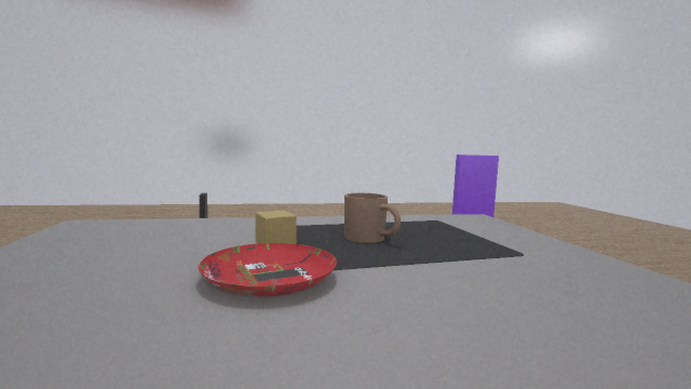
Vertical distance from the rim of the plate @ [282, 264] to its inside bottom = 1.8 centimetres
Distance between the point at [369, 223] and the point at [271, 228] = 15.7 centimetres
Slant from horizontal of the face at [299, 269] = 0 deg
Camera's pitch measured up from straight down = 82 deg
